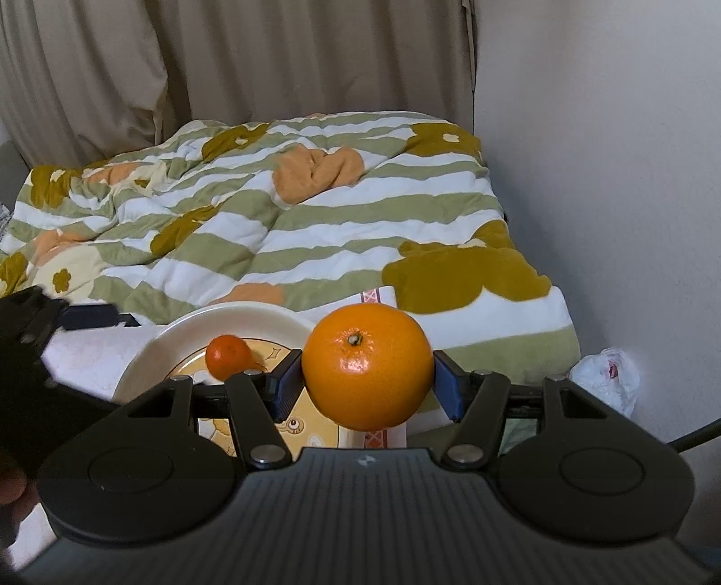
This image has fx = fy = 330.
Depth of the spot at (359,329) from the viewer in centimeters? Format: JSON
=> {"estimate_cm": 12.1}
Depth of the spot at (167,263) from the viewer in centimeters? Format: JSON
=> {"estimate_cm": 55.5}
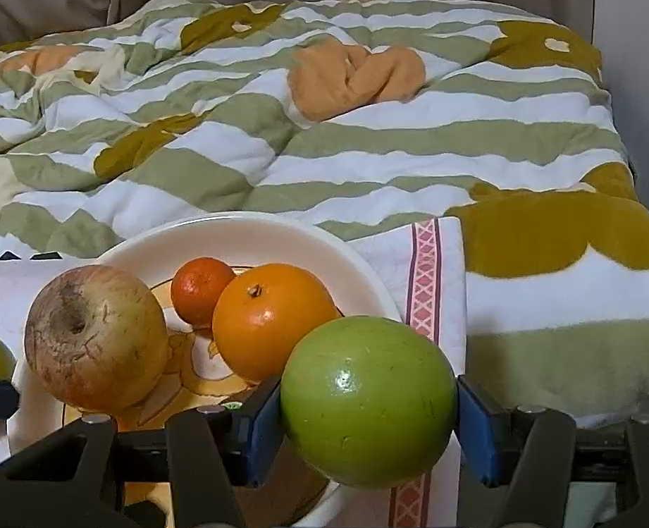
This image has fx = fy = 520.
Depth of the spot at (195,101) from the viewer in centimeters? Format: JSON
=> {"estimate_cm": 83.2}
Depth of the spot at (170,170) from the viewer in centimeters? Format: JSON
=> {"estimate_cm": 63.9}
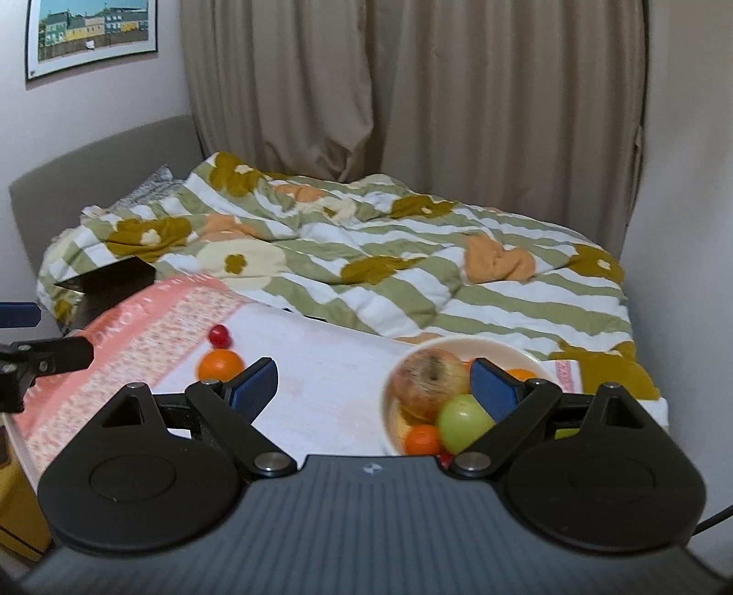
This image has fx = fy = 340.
Depth of the spot at (335,10) from the viewer in centimeters? Format: JSON
=> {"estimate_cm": 105.3}
Depth of the spot at (92,186) from the viewer in centimeters? Format: JSON
=> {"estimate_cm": 105.9}
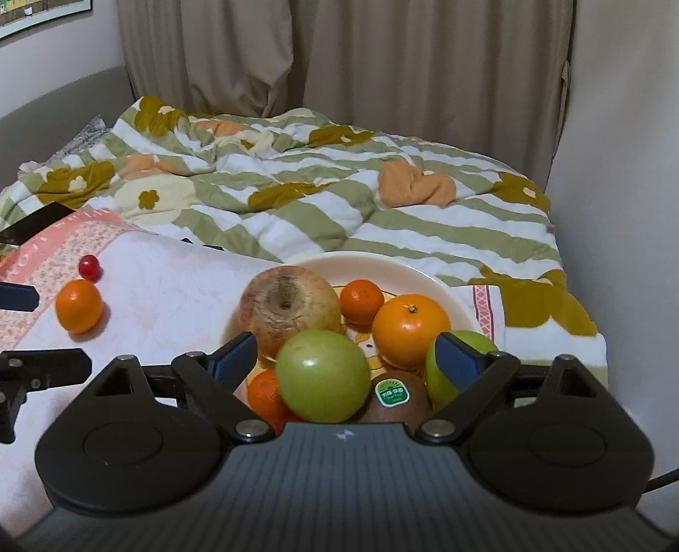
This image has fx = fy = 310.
Depth of the spot at (356,227) from the viewer in centimeters? Format: JSON
=> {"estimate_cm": 70.3}
Depth of the spot at (286,142) from the viewer in centimeters? Format: JSON
=> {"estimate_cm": 103.0}
